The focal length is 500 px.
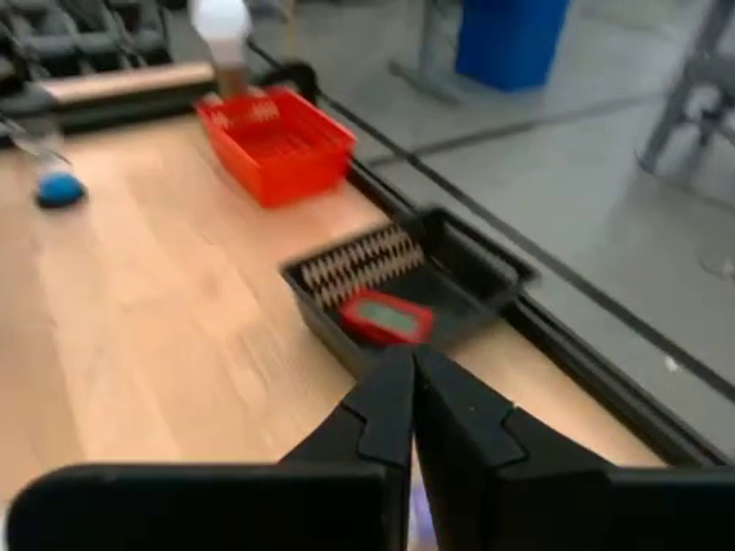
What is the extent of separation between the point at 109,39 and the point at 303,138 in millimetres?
1748

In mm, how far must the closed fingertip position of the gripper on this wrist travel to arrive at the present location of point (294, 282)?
226

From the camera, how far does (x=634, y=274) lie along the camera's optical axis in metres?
1.763

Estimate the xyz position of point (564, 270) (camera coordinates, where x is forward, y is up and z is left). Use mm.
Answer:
(1754, 18, -690)

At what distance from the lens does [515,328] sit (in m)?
0.380

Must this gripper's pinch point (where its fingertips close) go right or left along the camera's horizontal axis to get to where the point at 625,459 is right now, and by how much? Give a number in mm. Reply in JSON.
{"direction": "right", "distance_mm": 150}

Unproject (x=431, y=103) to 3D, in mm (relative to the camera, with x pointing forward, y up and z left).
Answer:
(2828, 975, -359)

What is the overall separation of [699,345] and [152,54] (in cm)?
222.8

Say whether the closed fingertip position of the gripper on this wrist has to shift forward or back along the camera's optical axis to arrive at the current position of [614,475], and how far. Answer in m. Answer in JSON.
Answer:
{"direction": "back", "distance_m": 0.074}

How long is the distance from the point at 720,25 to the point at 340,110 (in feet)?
5.599

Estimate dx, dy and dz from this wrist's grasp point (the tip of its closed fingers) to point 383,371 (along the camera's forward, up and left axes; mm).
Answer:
(-20, 2, 6)

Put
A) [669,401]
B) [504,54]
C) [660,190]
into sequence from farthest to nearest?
1. [504,54]
2. [660,190]
3. [669,401]

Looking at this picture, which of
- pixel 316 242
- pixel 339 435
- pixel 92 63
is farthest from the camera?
pixel 92 63

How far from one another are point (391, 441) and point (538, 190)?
7.412ft

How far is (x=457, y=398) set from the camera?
77mm

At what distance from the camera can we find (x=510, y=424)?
6.8 centimetres

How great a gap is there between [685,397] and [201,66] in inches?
56.65

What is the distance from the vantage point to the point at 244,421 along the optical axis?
307mm

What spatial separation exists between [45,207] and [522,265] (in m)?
0.433

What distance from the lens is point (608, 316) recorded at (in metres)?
1.594

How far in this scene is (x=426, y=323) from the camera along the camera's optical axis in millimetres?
360

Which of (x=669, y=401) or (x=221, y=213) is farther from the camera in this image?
(x=669, y=401)

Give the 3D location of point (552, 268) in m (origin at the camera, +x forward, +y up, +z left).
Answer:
(1.757, 0.024, -0.648)

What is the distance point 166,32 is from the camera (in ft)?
6.597

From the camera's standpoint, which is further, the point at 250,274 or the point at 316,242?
the point at 316,242

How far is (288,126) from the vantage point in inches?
22.94

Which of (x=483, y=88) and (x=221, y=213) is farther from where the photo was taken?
(x=483, y=88)
